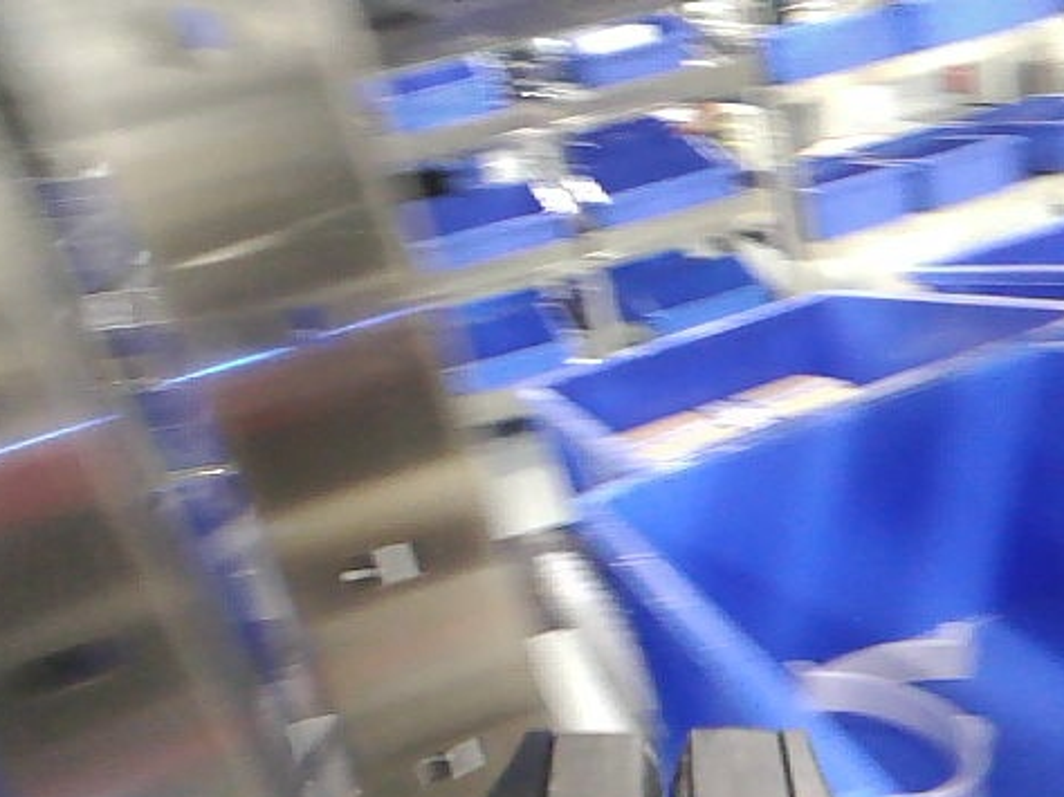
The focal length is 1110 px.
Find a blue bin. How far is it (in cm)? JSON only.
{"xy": [856, 337], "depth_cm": 106.6}
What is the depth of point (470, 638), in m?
0.269
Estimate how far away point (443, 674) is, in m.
0.274
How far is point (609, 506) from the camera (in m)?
0.629
